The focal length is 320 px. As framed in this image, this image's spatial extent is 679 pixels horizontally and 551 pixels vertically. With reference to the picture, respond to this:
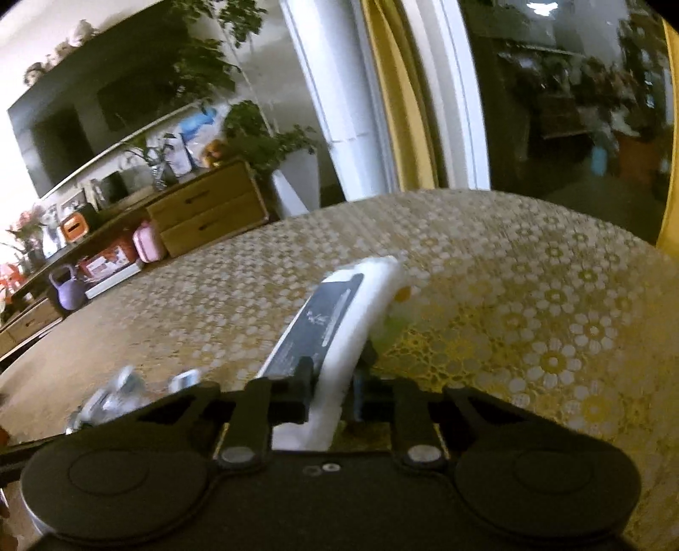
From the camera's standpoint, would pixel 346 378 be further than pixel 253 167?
No

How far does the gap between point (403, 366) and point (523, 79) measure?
204.0cm

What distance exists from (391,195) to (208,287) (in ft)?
0.852

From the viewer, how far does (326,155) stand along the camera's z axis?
1.467 metres

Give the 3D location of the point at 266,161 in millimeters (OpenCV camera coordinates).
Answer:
(-298, -558, 1280)

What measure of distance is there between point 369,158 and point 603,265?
125.0 cm

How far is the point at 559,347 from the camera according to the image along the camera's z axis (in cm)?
15.5

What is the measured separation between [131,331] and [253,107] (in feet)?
4.367

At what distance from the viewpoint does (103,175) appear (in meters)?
1.313

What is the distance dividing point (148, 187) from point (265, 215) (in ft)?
2.134

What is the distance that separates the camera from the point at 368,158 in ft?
4.290

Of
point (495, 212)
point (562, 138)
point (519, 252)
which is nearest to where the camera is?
point (519, 252)

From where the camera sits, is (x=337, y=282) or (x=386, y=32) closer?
(x=337, y=282)

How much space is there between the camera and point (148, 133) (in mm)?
1259

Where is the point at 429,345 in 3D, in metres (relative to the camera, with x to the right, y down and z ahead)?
(0.059, 0.035, 0.192)

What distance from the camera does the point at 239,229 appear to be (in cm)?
140.8

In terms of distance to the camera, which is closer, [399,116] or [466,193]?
[466,193]

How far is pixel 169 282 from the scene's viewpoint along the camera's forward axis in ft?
1.266

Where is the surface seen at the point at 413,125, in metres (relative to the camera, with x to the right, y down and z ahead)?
(0.311, -0.646, 1.104)

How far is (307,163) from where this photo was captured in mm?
1382

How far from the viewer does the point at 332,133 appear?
129.3 centimetres

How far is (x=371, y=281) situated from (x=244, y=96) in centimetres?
153.1

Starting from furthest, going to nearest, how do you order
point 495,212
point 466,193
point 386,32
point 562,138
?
point 562,138 → point 386,32 → point 466,193 → point 495,212
